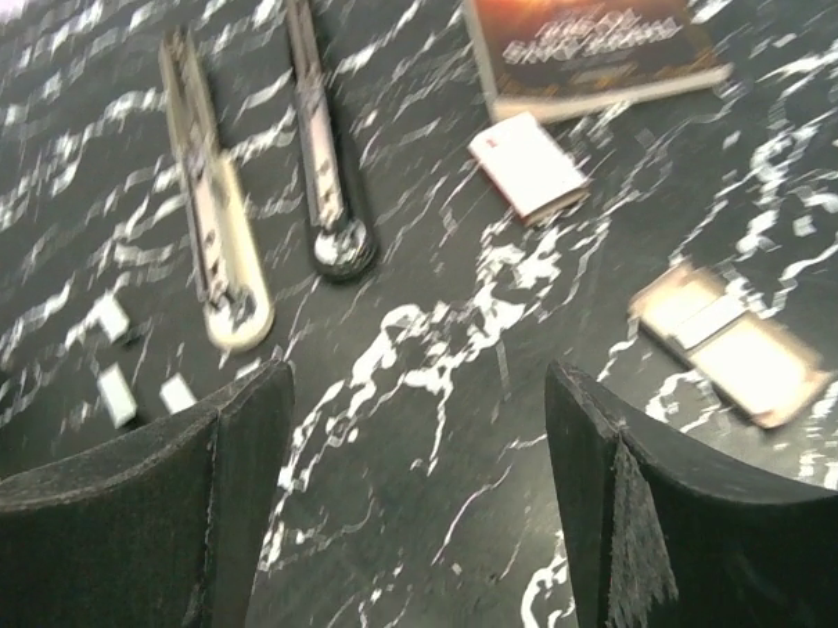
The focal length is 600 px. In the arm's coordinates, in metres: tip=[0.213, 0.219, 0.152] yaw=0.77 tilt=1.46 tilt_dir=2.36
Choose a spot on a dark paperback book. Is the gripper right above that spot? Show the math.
Dark paperback book: at (586, 36)
Going straight down, the gripper lands at: (489, 513)
Offset right in the picture ~ 0.083 m
Offset up in the picture ~ 0.297 m
Picture right, in the arm's axes = (cos(yaw), sin(yaw)) = (cos(0.77), sin(0.77)) = (0.718, 0.696)
Picture up, in the arm's axes = (-sin(yaw), cos(yaw)) = (-0.696, 0.718)
Move = offset right * picture right + offset up * picture up = 0.083 * (0.718, 0.696) + 0.297 * (-0.696, 0.718) = (-0.147, 0.271) m
Goal = tip + move = (0.213, 0.219) + (-0.147, 0.271) = (0.066, 0.490) m
Length of the move = sqrt((-0.147)**2 + 0.271**2) = 0.308 m
Lined up (within 0.02 m)? 0.308 >= 0.02, so no
